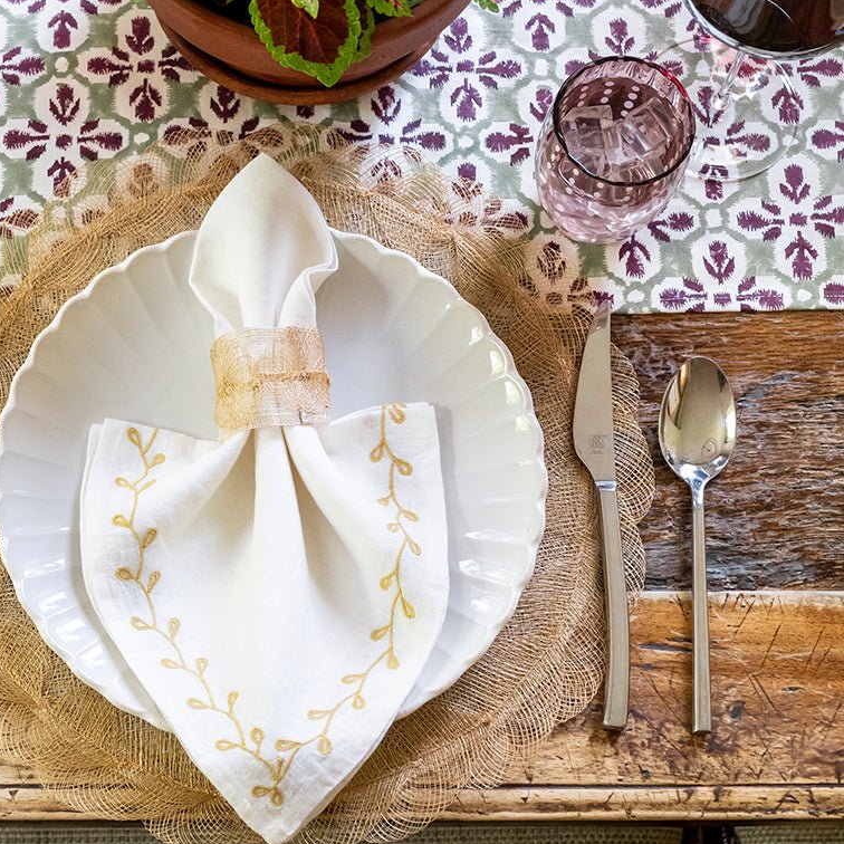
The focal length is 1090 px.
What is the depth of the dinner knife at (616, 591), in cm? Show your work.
Edges: (592, 321), (616, 731)
True size across the line of sight ≈ 28.7 cm
Apparent size = √((616 - 592)² + (731 - 321)²) = 411 px
Distance = focal length × true size / apparent size = 1090 × 28.7 / 411 = 76.1 cm
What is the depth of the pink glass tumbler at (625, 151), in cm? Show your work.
Edges: (614, 56), (614, 243)
True size across the line of sight ≈ 14.3 cm
Apparent size = 243 - 56 = 187 px
Distance = focal length × true size / apparent size = 1090 × 14.3 / 187 = 83.4 cm
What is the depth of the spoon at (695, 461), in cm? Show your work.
Edges: (695, 356), (695, 733)
True size across the line of sight ≈ 27.0 cm
Apparent size = 733 - 356 = 377 px
Distance = focal length × true size / apparent size = 1090 × 27.0 / 377 = 78.1 cm
